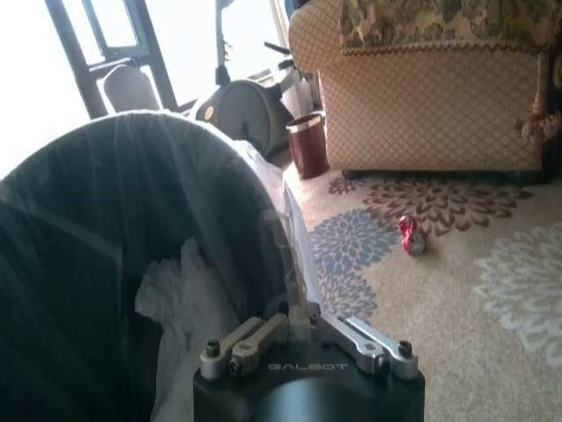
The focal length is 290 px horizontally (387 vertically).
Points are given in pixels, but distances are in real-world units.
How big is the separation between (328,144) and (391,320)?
0.859 m

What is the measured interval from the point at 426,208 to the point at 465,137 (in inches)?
8.73

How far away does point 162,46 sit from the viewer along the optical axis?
264.6 centimetres

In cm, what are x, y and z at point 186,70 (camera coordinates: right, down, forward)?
(-95.9, -108.0, 280.7)

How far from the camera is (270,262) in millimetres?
198

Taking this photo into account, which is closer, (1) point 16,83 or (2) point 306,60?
(2) point 306,60

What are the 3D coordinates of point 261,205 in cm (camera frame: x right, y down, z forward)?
(-1.5, -0.6, 19.1)

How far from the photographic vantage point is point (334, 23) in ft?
3.538

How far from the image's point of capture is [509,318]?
0.600 metres

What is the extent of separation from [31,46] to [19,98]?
30.9 centimetres

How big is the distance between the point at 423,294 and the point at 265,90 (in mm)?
1769

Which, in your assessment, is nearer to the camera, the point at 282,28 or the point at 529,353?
the point at 529,353

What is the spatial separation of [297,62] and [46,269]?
121.5 cm

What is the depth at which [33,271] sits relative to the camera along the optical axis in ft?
0.627

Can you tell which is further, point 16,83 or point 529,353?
point 16,83

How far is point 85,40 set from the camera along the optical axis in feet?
7.597

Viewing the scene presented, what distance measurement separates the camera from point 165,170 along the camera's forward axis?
0.208m

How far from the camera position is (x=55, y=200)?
0.194 meters

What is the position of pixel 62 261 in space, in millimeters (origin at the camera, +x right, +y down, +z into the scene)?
(-158, 24, 202)

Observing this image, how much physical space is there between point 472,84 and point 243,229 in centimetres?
103.9

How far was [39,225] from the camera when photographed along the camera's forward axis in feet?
0.623

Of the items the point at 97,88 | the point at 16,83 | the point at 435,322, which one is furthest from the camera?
the point at 97,88

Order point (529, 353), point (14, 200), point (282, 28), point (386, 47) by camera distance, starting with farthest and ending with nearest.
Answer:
point (282, 28) → point (386, 47) → point (529, 353) → point (14, 200)
